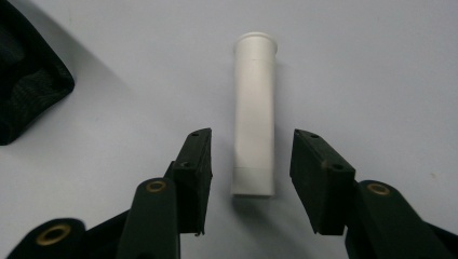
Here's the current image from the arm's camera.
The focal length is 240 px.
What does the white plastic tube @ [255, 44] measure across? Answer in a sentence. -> The real-world width of the white plastic tube @ [255, 44] is close to 1.9 centimetres.
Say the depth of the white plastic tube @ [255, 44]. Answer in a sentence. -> Measured from the camera, the white plastic tube @ [255, 44] is 13.0 centimetres away.
